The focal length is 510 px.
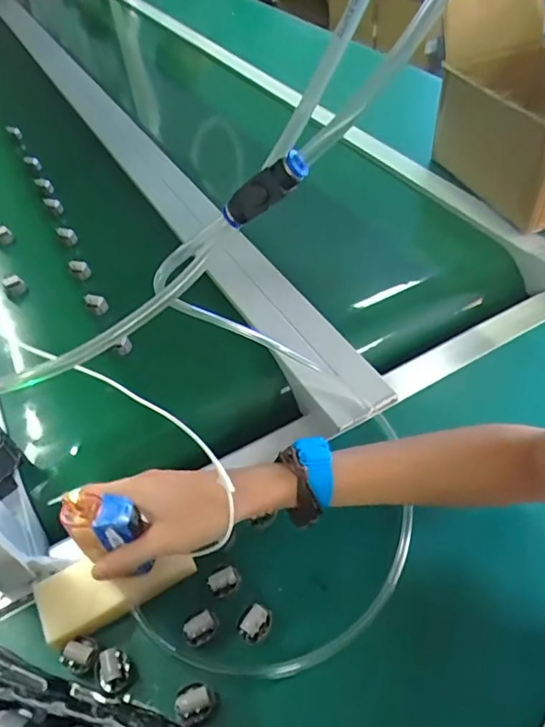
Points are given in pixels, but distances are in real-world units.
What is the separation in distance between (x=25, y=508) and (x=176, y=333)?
25.8 centimetres

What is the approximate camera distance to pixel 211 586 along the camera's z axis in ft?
1.367

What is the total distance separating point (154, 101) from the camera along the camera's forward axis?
2234 mm

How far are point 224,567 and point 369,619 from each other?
12.2 cm

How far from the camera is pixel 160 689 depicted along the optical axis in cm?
38.1

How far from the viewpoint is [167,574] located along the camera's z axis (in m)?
0.419

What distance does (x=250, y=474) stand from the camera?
1.242 feet

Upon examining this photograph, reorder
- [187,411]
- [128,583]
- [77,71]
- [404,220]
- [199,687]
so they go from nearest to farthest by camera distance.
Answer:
[199,687], [128,583], [187,411], [404,220], [77,71]

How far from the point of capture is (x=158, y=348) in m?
0.651

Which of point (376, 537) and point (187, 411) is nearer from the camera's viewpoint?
point (376, 537)

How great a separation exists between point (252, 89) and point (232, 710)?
1220 millimetres

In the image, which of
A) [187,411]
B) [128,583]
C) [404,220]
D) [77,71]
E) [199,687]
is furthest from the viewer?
[77,71]

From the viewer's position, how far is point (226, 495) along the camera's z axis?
0.374 meters

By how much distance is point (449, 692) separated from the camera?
1.246 feet

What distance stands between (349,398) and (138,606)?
0.934 feet

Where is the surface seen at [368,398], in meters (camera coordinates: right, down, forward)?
(0.103, 0.038, 0.547)

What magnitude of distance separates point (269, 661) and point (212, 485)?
14.5cm

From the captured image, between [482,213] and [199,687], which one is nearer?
[199,687]

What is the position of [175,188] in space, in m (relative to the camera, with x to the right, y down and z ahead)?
(-0.162, -0.291, 0.852)

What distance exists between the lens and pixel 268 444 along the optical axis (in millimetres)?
550

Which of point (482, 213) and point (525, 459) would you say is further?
point (482, 213)

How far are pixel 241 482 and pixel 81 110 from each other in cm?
105.5

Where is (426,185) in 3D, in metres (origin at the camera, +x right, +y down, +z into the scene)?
(0.249, -0.289, 0.830)
